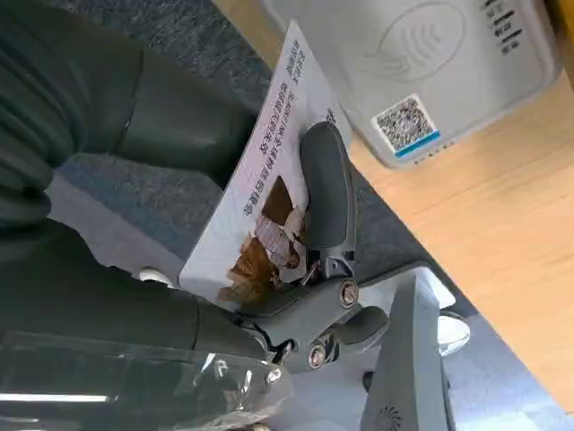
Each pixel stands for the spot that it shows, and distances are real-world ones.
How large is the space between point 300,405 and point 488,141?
183.0 centimetres

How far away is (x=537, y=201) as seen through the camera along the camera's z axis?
0.751ft

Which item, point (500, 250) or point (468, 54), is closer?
point (468, 54)

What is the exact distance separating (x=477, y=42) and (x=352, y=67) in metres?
0.05

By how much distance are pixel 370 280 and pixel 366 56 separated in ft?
4.08

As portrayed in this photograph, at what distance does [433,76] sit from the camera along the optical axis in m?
0.15

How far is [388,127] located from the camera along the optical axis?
0.17m

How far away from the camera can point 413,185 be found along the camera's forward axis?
232 millimetres

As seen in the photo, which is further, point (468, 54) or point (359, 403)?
point (359, 403)

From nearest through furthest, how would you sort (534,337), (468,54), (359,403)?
1. (468,54)
2. (534,337)
3. (359,403)

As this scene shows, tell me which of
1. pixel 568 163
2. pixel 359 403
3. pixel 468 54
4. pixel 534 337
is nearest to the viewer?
pixel 468 54

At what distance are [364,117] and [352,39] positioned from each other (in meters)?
0.03

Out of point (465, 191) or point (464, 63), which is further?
point (465, 191)

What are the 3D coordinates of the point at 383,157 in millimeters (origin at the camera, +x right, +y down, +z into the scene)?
(46, -27, 182)

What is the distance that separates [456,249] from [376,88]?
0.15 meters

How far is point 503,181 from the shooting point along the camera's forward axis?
0.731 feet

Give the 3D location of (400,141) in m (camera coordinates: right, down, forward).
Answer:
(0.052, -0.034, 0.174)

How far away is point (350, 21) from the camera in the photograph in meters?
0.14

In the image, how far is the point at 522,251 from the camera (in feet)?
0.85

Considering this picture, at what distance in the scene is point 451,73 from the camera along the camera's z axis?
0.15m

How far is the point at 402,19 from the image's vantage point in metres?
0.14

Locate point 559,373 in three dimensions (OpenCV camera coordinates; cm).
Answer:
(27.1, 15.8, 36.1)
